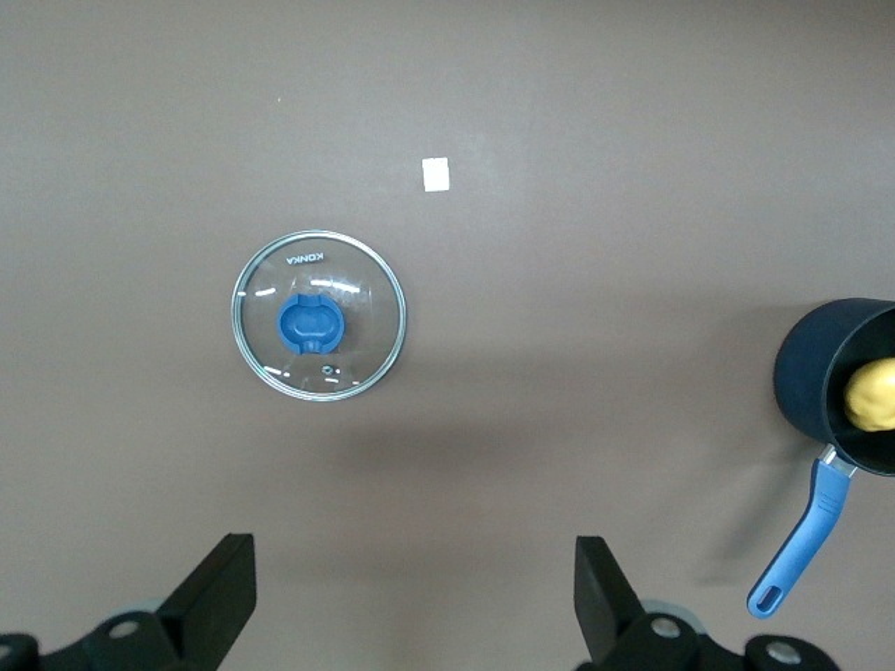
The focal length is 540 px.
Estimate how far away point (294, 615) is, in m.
0.60
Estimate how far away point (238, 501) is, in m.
0.57
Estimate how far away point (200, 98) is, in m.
0.50
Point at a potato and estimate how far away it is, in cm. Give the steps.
Position in the image: (873, 393)
Opposite edges: (869, 362), (869, 431)
Size in pixels = 431 - 362 = 69 px
Physical size ≈ 6.9 cm
Distance from the camera = focal length · physical size / size in pixels = 540 · 6.9 / 69 = 54.0 cm
